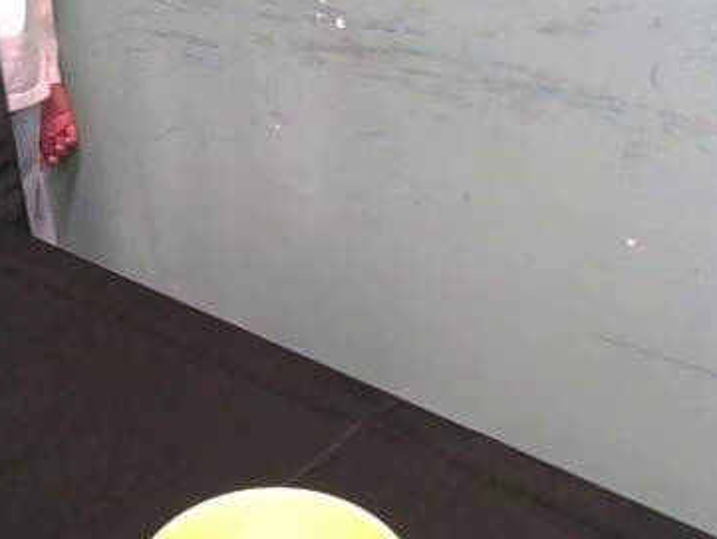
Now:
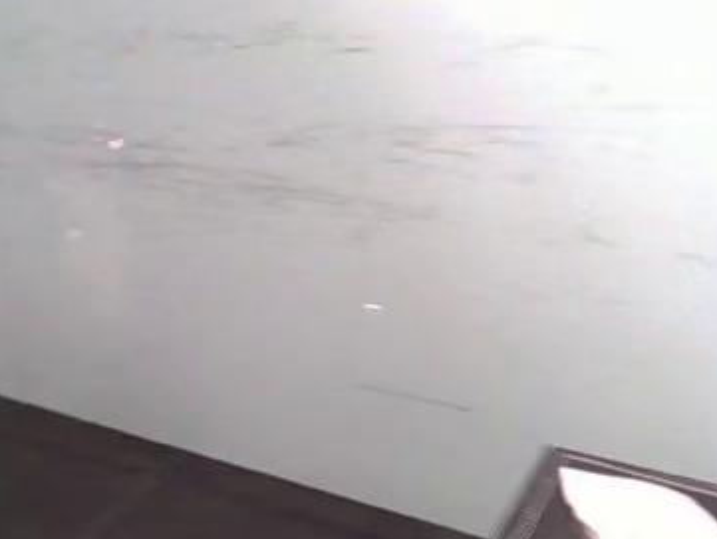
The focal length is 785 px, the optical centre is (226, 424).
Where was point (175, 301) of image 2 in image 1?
[385, 213]
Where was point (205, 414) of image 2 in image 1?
[400, 344]
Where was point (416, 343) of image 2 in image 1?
[682, 292]
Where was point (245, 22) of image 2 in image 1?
out of view
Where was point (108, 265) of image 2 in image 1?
[312, 165]
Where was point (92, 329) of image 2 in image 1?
[284, 235]
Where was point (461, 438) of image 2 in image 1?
out of view
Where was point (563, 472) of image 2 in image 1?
out of view
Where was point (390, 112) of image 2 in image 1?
out of view
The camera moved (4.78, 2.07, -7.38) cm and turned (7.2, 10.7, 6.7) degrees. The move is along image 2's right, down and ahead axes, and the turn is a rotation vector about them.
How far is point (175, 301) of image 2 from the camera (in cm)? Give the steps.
In image 1: (385, 213)
Lens distortion: small
Corrected for the turn = (385, 213) rotated by (-7.2, -10.7, -6.7) degrees = (215, 311)
Disparity in x = 215 − 175 = 40 px
Pixels from centre = 215 − 226 = -11 px
Depth = (focal length × move right − pixels from centre × move ahead) / disparity = (785 × 4.78 − (-11) × (-7.38)) / 40 = (3752.3 − 81.18) / 40 = 3671.12 / 40 = 91.8 cm
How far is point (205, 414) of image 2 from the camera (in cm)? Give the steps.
In image 1: (400, 344)
Lens distortion: small
Corrected for the turn = (400, 344) rotated by (-7.2, -10.7, -6.7) degrees = (246, 433)
Disparity in x = 246 − 205 = 41 px
Pixels from centre = 246 − 226 = 20 px
Depth = (focal length × move right − pixels from centre × move ahead) / disparity = (785 × 4.78 − 20 × (-7.38)) / 41 = (3752.3 − (-147.6)) / 41 = 3899.9 / 41 = 95.1 cm
